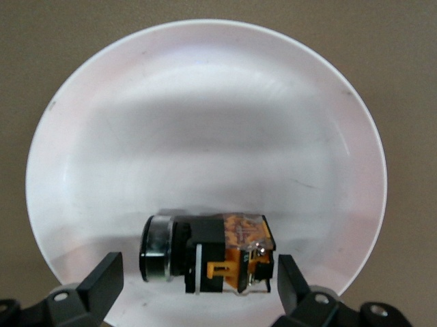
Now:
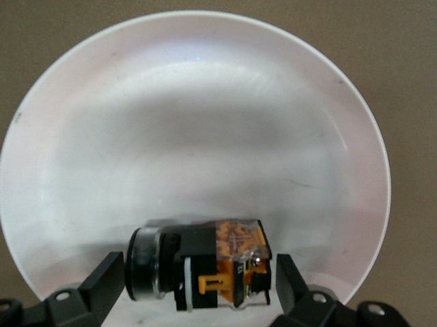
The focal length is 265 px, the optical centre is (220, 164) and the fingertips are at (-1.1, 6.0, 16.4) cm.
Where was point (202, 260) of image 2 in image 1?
[212, 247]
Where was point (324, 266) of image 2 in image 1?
[321, 260]
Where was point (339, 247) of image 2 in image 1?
[335, 245]
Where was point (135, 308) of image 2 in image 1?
[146, 289]
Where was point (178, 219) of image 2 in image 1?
[188, 209]
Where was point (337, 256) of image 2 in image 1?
[334, 253]
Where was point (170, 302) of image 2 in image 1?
[179, 285]
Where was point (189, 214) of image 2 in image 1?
[198, 206]
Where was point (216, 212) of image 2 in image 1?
[224, 205]
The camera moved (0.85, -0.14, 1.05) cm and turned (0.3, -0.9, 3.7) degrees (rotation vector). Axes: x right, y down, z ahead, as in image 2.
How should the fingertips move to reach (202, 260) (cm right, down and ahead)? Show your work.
Same point in image 1: (212, 247)
Lens distortion: small
With the camera's turn undone = (212, 247) rotated by (-0.3, 0.9, -3.7) degrees = (222, 249)
Shift in x = 222 − 202 = 20 px
Pixels from centre = 222 − 220 = 2 px
Depth = (focal length × move right − pixels from centre × move ahead) / shift = (265 × 0.85 − 2 × 1.05) / 20 = (225.25 − 2.1) / 20 = 223.15 / 20 = 11.2 cm
Right of the camera = (x − centre x) × depth / focal length = (202 − 220) × 11.2 / 265 = -0.8 cm
Down from the camera = (y − centre y) × depth / focal length = (260 − 164) × 11.2 / 265 = 4.1 cm
Offset = (right, down, depth) − fingertips = (-0.8, 4.1, 11.2) − (-1.1, 6.0, 16.4) = (0.3, -1.9, -5.2) cm
Between the fingers? no
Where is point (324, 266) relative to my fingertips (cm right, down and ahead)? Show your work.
Same point in image 1: (321, 260)
Lens distortion: small, but there's too little parallax to triangulate reliably
Depth by eye ≈ 15.0 cm
Right of the camera = (x − centre x) × depth / focal length = (324 − 220) × 15.0 / 265 = 5.9 cm
Down from the camera = (y − centre y) × depth / focal length = (266 − 164) × 15.0 / 265 = 5.8 cm
Offset = (right, down, depth) − fingertips = (5.9, 5.8, 15.0) − (-1.1, 6.0, 16.4) = (7.0, -0.2, -1.4) cm
Between the fingers? no
